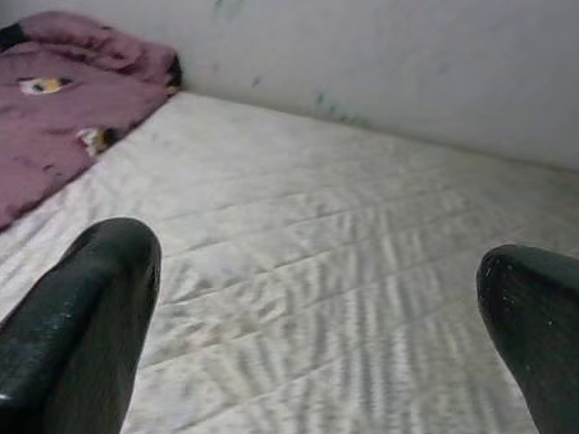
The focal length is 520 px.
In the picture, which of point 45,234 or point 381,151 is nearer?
point 45,234

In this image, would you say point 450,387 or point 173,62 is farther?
point 173,62

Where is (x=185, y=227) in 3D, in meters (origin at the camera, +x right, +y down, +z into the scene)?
(-0.168, 0.017, 0.837)

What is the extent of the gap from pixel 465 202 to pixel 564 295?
1123 millimetres

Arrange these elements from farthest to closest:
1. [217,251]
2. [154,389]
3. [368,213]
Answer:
[368,213], [217,251], [154,389]

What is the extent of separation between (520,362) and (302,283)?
67.7 cm

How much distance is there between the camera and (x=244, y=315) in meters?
0.68

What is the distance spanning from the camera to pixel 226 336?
2.085 feet

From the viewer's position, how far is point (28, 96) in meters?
1.12

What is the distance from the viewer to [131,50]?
4.360 ft

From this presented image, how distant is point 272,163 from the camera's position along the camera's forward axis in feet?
3.69

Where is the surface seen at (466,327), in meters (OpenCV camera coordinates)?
(0.255, 0.159, 0.744)

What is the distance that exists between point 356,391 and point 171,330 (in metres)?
0.23

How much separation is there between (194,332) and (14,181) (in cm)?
42.5

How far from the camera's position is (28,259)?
693 millimetres

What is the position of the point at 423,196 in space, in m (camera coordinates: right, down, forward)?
(0.288, -0.044, 1.123)

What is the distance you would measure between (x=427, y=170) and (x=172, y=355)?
866mm

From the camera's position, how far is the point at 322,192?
1042 mm

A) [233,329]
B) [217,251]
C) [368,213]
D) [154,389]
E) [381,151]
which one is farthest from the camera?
[381,151]

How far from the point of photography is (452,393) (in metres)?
0.62

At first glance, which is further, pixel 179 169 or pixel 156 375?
pixel 179 169

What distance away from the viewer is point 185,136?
116.2 centimetres

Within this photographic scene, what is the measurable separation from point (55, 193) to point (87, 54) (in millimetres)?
637
